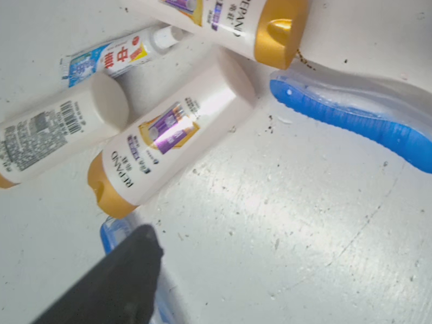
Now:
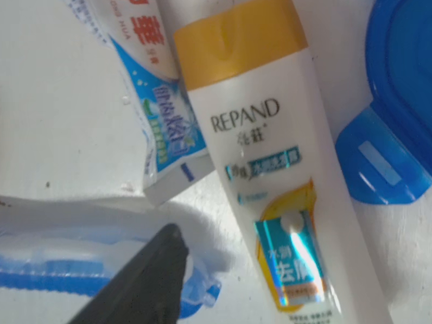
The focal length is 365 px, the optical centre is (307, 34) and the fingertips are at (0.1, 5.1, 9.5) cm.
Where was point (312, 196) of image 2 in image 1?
out of view
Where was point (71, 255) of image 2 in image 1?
[367, 106]
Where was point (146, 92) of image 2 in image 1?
out of view
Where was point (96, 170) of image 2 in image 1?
[383, 59]
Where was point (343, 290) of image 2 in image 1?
out of view
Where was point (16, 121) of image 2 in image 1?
[337, 13]
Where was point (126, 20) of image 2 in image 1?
out of view
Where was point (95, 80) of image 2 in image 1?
out of view
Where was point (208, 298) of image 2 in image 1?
out of view
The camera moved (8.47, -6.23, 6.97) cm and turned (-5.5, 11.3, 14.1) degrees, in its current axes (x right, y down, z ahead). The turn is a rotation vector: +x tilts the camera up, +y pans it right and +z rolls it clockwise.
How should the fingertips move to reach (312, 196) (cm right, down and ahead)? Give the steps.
Match in image 1: out of view, so can't triangulate
Depth by eye ≈ 10.8 cm
Right of the camera ≈ 0.1 cm
Down from the camera ≈ 4.5 cm
From the fingertips = (right, down, depth) − fingertips = (0.1, 4.5, 10.8) − (0.1, 5.1, 9.5) = (0.0, -0.6, 1.3) cm
Between the fingers? maybe
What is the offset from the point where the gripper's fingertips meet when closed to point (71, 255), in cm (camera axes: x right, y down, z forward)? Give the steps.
Match in image 1: (367, 106)
Lens distortion: small
Corrected for the turn = (367, 106) rotated by (5.5, -11.3, -14.1) degrees = (306, 62)
Shift in x = 306 − 71 = 235 px
Pixels from centre = 306 − 307 = -1 px
Depth = (focal length × move right − pixels from centre × move ahead) ÷ shift = (365 × 8.47 − (-1) × 6.97) ÷ 235 = (3091.55 − (-6.97)) ÷ 235 = 3098.52 ÷ 235 = 13.2 cm
Right of the camera ≈ -8.6 cm
Down from the camera ≈ 7.5 cm
From the fingertips = (right, down, depth) − fingertips = (-8.6, 7.5, 13.2) − (0.1, 5.1, 9.5) = (-8.7, 2.4, 3.7) cm
Between the fingers? no
